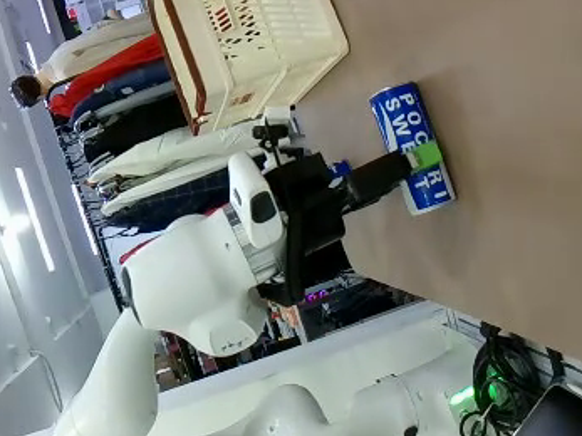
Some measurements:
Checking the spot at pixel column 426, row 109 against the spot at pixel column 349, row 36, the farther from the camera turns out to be the spot at pixel column 349, row 36.
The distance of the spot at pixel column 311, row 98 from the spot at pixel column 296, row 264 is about 51.6 cm.
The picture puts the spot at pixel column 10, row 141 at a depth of 548.2 cm.
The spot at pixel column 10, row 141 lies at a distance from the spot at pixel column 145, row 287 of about 562.1 cm.
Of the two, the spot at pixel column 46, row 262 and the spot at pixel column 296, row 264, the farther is the spot at pixel column 46, row 262.
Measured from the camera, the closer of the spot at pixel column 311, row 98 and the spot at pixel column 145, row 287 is the spot at pixel column 145, row 287.
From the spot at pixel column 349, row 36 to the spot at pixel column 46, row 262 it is 545.3 cm.
